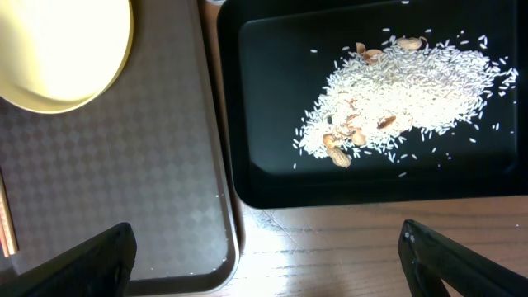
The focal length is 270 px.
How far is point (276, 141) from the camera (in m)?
0.270
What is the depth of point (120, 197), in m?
0.297
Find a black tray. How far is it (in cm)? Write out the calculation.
Location: (270, 29)
Endpoints: (227, 104), (522, 99)
Size in pixels = sqrt((522 - 227)^2 + (104 - 99)^2) = 295 px
Actual size ≈ 26.8 cm
Depth = focal length * actual size / size in pixels = 270 * 26.8 / 295 = 24.5 cm
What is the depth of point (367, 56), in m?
0.250
